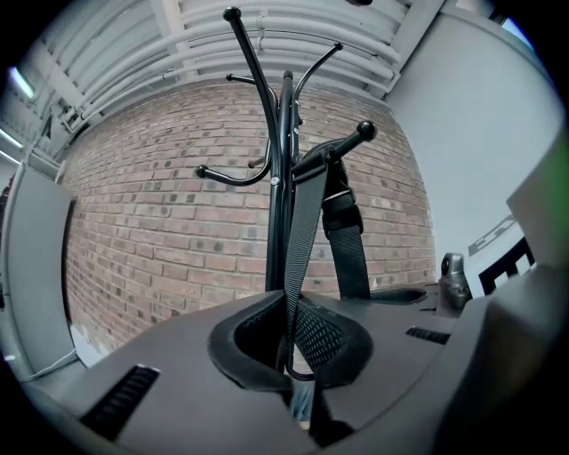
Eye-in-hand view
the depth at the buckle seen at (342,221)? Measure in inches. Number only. 5.2
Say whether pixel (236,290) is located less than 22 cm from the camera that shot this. No
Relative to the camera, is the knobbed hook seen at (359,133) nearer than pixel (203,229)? Yes
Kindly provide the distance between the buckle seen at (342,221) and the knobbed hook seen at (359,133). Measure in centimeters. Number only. 9.4
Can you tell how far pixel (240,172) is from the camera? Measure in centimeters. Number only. 50.7
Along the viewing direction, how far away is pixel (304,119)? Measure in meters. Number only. 0.608
